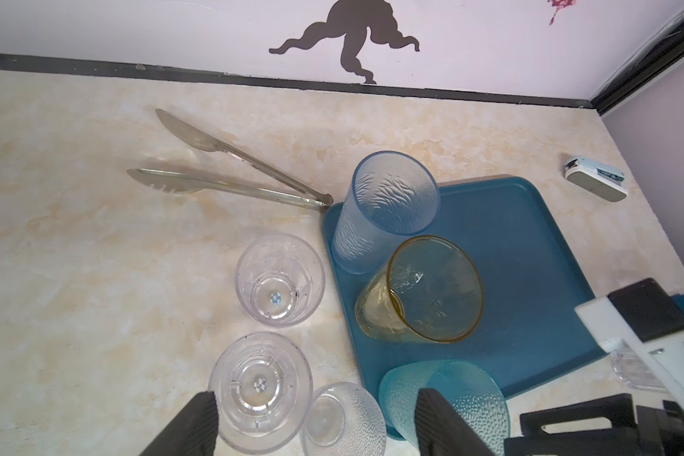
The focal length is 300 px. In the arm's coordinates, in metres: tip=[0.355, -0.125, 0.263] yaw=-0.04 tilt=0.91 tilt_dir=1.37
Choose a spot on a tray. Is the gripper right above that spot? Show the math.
Tray: pixel (530, 341)
Spot straight below the gripper: (266, 394)
Gap right in the image ≈ 0.345 m
Gap up in the image ≈ 0.057 m
Image right, in the arm's axes = (cos(yaw), sin(yaw)) = (cos(-0.04), sin(-0.04)) = (0.999, -0.040)
Image up, in the arm's axes = (-sin(yaw), cos(yaw)) = (0.040, 0.999)
Move = gap right * image right + gap up * image up = 0.345 * (0.999, -0.040) + 0.057 * (0.040, 0.999) = (0.347, 0.043) m
Target = tip + move = (0.355, -0.125) + (0.347, 0.043) = (0.702, -0.082) m
Distance to move = sqrt(0.347^2 + 0.043^2) = 0.350 m
Lined up (within 0.02 m)? 0.350 >= 0.02, so no
